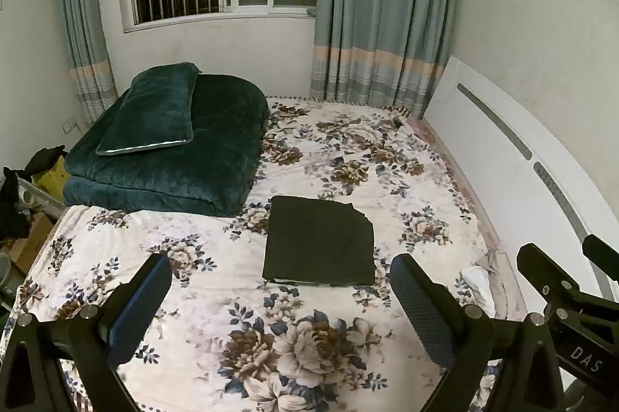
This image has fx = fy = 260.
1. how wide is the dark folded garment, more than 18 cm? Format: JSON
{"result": true}
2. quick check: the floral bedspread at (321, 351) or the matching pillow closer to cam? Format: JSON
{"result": "floral bedspread"}
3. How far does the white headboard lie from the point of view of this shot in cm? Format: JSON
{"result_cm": 86}
